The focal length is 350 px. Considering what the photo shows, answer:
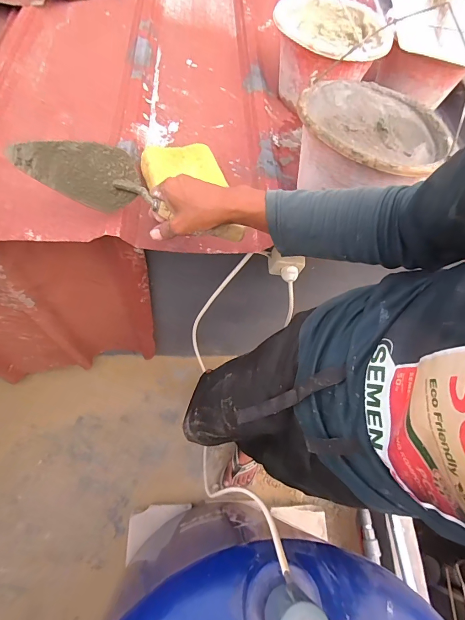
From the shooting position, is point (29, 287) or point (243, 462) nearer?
point (29, 287)

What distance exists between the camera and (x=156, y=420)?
1.292 m

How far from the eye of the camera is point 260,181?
64.1cm

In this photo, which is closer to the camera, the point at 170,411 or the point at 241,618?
the point at 241,618

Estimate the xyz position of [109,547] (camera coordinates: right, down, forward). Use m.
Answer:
(-0.392, 0.757, 1.105)

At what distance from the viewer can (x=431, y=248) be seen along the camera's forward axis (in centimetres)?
36.5

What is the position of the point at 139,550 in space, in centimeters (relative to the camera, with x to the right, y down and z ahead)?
(-27.4, 71.0, 102.2)

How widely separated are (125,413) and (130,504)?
0.295 metres

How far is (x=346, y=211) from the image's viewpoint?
401 millimetres

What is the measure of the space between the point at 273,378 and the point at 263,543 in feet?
0.808

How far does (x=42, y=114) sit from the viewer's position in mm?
667

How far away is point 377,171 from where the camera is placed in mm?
488

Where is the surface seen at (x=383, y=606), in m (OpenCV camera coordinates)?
(0.203, 0.400, 0.462)

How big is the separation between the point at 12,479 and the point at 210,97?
1.264 metres

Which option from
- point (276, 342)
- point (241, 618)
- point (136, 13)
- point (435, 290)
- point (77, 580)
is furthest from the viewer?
point (77, 580)

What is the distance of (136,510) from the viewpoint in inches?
44.96

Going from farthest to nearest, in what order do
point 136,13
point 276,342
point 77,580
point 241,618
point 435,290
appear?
point 77,580
point 136,13
point 276,342
point 241,618
point 435,290

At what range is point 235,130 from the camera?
0.738 metres

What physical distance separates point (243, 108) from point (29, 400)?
44.69 inches

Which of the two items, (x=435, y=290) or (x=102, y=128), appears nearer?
(x=435, y=290)

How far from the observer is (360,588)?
0.471 metres

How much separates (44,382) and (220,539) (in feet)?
2.575

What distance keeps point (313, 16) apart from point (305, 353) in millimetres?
737
